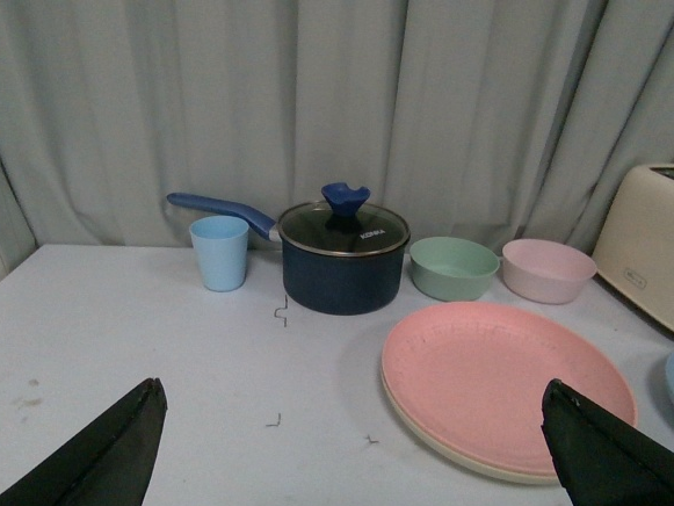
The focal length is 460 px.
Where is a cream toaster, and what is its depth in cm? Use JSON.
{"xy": [633, 252], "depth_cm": 59.9}
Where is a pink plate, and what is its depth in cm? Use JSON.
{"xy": [469, 366], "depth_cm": 48.8}
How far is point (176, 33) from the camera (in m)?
0.538
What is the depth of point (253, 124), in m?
0.597
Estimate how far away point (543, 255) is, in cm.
67.8
